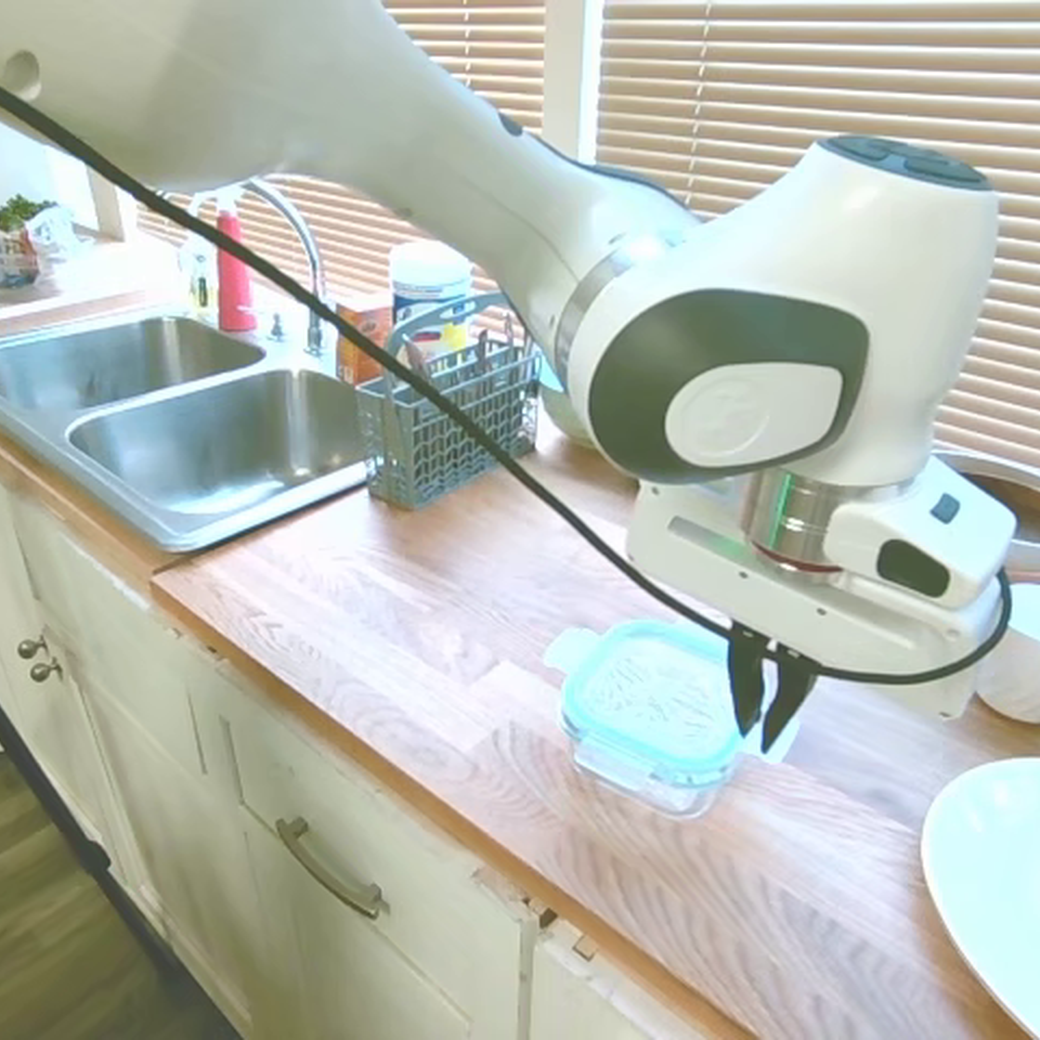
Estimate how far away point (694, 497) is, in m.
0.463
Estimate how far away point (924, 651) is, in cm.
40.9
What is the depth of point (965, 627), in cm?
38.1
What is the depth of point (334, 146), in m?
0.324
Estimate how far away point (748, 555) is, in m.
0.459
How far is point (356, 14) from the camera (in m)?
0.271
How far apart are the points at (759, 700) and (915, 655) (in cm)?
12.4
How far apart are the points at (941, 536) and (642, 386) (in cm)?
16.2
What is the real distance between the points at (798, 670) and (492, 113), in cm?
33.0
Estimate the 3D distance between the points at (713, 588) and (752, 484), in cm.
9.6
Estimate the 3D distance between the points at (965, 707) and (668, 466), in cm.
20.4
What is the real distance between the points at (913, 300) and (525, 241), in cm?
16.9
